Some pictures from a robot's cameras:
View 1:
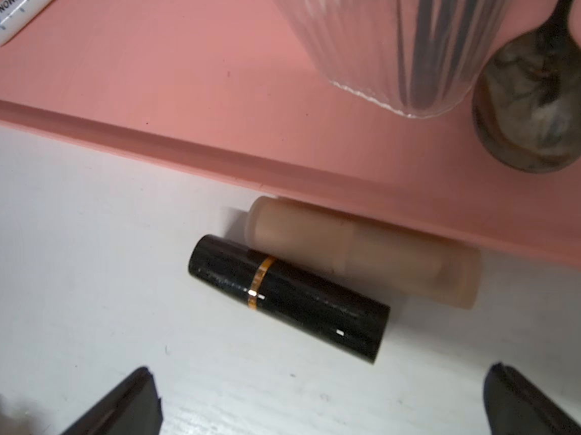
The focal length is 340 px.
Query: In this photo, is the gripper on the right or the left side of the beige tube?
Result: Left
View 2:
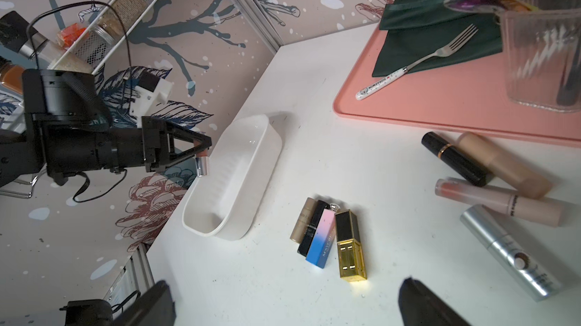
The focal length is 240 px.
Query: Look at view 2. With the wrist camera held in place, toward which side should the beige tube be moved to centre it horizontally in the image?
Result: Left
